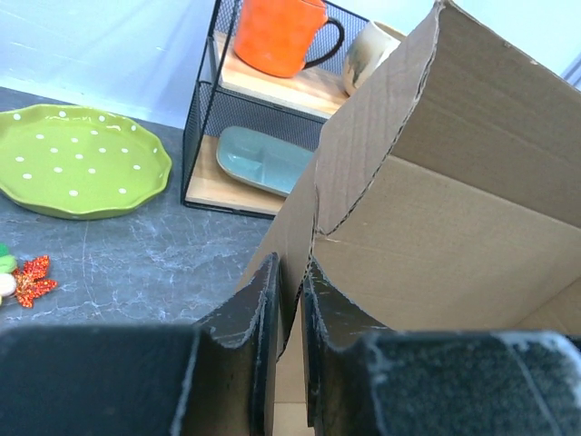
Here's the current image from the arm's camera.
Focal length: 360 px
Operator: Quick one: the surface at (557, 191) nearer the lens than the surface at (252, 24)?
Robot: yes
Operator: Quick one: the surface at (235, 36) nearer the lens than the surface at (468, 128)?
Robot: no
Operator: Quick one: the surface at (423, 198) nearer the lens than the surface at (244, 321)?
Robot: no
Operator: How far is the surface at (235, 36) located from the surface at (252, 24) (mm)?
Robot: 34 mm
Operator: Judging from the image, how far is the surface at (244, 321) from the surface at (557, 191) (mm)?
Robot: 198 mm
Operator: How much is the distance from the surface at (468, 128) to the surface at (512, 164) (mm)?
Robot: 42 mm
